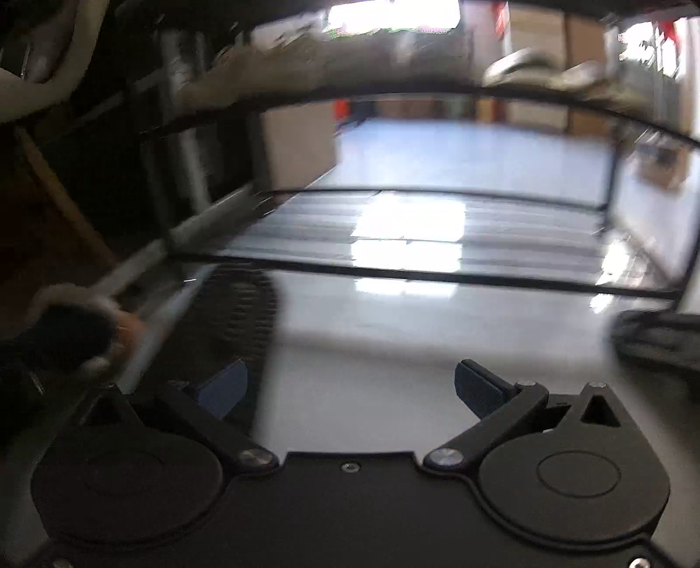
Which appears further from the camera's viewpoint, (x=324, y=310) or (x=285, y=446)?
(x=324, y=310)

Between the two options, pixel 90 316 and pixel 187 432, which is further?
pixel 90 316

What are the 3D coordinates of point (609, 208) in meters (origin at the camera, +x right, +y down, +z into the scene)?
(0.548, -0.174, 0.516)

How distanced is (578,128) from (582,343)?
247.9 centimetres

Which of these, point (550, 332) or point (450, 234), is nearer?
point (550, 332)

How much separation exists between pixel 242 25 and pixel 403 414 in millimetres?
695

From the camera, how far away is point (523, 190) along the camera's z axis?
83.4cm

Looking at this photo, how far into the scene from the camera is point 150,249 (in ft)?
1.582

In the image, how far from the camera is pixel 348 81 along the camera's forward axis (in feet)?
0.833

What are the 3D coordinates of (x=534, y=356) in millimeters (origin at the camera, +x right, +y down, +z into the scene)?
(212, 78, 330)

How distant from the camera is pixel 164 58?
1.321 ft

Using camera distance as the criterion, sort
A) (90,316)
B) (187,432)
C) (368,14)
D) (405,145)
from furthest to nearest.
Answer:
(368,14) > (405,145) > (90,316) > (187,432)

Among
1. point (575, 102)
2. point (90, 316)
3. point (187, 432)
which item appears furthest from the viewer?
point (90, 316)

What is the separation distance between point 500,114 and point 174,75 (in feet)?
8.602

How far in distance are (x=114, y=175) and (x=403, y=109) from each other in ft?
7.725

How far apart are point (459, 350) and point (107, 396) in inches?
13.64

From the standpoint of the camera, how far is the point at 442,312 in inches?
16.30

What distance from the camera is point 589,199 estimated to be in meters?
0.785

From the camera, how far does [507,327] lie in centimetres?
37.4

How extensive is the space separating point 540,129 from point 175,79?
2.548m

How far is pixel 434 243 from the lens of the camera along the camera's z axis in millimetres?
571

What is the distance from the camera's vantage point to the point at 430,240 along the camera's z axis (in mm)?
580

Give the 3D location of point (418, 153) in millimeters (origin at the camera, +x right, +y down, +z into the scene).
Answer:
(288, -598, 1312)
